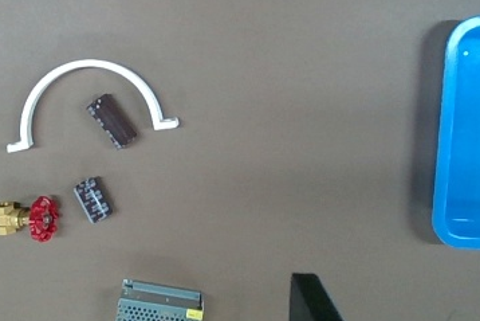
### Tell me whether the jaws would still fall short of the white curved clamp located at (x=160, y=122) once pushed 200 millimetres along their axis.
yep

